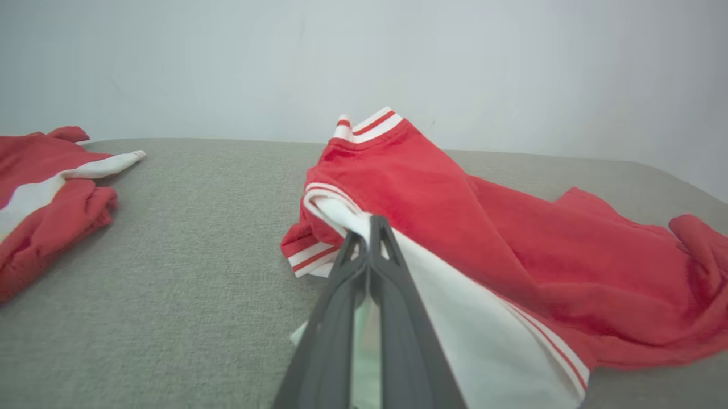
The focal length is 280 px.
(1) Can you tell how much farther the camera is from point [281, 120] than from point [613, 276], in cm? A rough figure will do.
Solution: 34cm
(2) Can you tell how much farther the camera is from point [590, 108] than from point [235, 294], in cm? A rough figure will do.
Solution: 45cm
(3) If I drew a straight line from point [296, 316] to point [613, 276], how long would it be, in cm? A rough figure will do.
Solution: 25cm
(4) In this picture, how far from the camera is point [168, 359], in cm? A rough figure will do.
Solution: 15cm
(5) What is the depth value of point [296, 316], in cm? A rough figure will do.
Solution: 18cm
